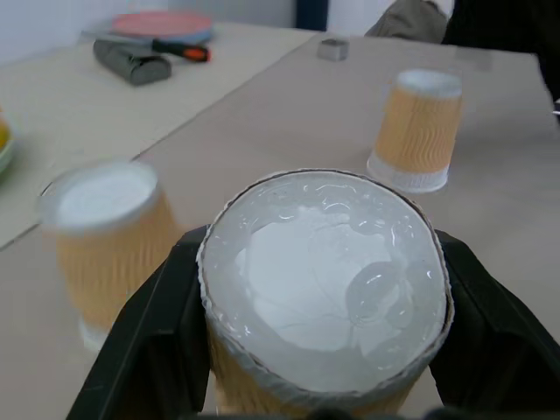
Say whether the surface at [191, 403] is located less than 3.4 centimeters from the camera that shot this.
nope

Which of the surface at [269, 257] or the surface at [395, 128] is the shorter distance from the camera?
the surface at [269, 257]

How much distance lies between the surface at [338, 224] and the surface at [269, 257], point to point?
1.7 centimeters

